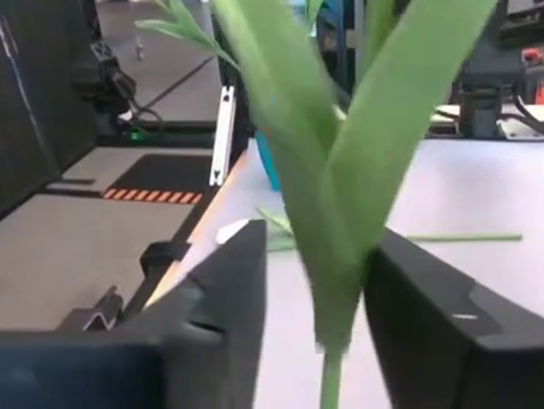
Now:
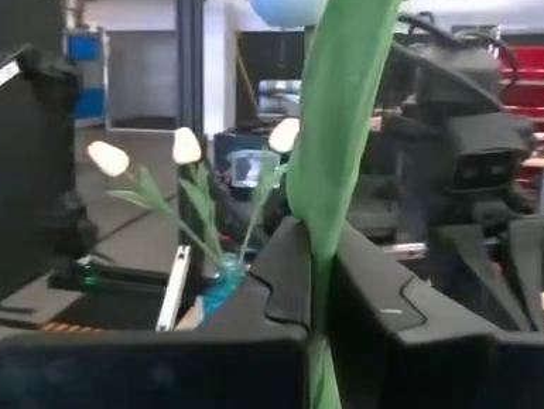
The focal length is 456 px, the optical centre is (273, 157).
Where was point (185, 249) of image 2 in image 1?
[230, 90]
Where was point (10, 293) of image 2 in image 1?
[69, 166]
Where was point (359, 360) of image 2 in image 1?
on the gripper
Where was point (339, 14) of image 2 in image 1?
out of view
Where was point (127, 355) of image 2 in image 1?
on the gripper
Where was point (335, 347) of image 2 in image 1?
on the gripper
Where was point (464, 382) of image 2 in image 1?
on the gripper
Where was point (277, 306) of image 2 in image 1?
on the gripper
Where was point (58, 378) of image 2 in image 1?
on the gripper
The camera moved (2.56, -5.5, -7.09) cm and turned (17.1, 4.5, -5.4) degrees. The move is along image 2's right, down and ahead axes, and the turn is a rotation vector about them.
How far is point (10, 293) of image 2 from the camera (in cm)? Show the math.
Same point in image 1: (69, 166)
Lens distortion: small
With the camera's turn undone = (69, 166) rotated by (-17.1, -4.5, 5.4) degrees = (7, 287)
Parallax in y = 287 - 293 = -6 px, too small to triangulate
Depth ≈ 247.3 cm
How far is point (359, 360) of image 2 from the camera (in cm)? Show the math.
Same point in image 1: it moves with the camera, so can't triangulate
Depth ≈ 7.1 cm
